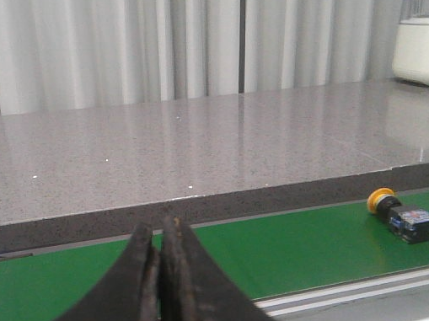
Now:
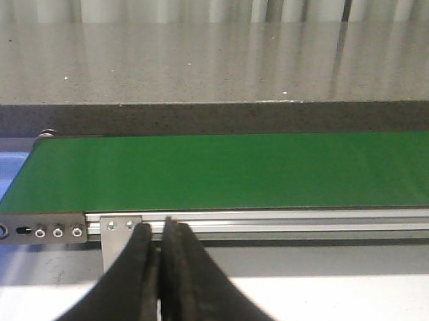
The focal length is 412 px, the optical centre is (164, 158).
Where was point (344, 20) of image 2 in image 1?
[240, 91]
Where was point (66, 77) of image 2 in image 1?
out of view
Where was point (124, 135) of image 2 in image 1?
[51, 245]
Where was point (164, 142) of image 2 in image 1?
[89, 253]
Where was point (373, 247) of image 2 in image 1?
out of view
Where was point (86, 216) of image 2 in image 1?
out of view
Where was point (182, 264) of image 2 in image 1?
on the gripper
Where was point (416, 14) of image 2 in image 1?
[299, 81]
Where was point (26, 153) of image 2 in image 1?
out of view
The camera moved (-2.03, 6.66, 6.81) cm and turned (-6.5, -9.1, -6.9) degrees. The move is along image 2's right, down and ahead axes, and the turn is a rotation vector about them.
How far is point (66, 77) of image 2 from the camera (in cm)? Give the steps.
Same point in image 1: out of view, so can't triangulate
Depth by eye ≈ 59.3 cm
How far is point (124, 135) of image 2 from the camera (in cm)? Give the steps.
Same point in image 1: (51, 245)
Lens distortion: small
With the camera's turn undone = (51, 245) rotated by (6.5, 9.1, 6.9) degrees = (114, 186)
Shift in y = 186 - 135 = 51 px
Pixels from centre = 186 - 158 = 28 px
Depth = (focal length · move down - pixels from centre · move ahead) / shift = (412 · 6.66 - 28 · 6.81) / 51 = (2743.92 - 190.68) / 51 = 2553.24 / 51 = 50.1 cm
